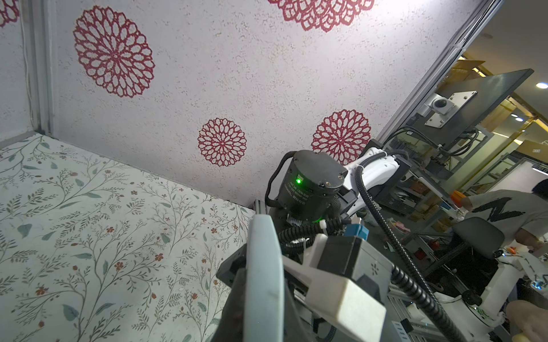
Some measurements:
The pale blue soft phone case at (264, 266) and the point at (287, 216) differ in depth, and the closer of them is the pale blue soft phone case at (264, 266).
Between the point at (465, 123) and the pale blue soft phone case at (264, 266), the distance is 72 centimetres.
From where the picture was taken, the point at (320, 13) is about 51 centimetres away.
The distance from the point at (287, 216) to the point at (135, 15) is 62 centimetres.
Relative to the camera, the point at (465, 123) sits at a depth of 51 centimetres.
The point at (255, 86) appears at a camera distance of 59 centimetres.
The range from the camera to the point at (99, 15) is 50 centimetres.
